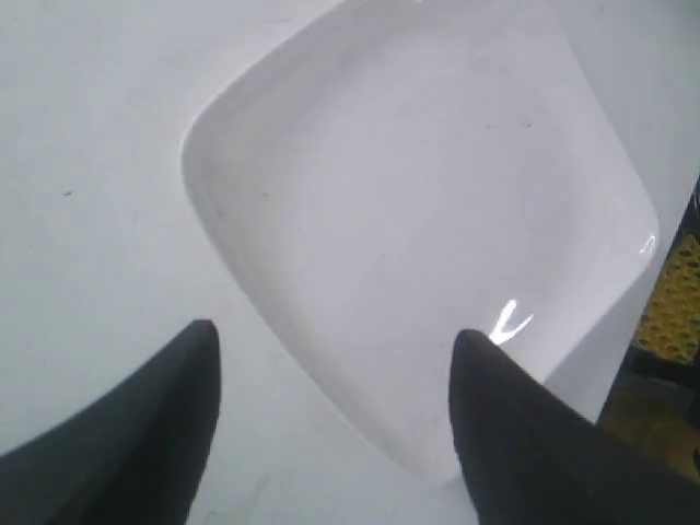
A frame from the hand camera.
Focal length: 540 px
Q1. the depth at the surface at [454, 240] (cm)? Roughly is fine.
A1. ~30 cm

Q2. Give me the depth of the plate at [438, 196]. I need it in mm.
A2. ~298 mm

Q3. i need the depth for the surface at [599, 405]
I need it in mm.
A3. ~346 mm

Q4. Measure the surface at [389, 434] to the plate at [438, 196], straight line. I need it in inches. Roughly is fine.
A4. ~5 in

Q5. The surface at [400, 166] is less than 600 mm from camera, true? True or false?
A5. True

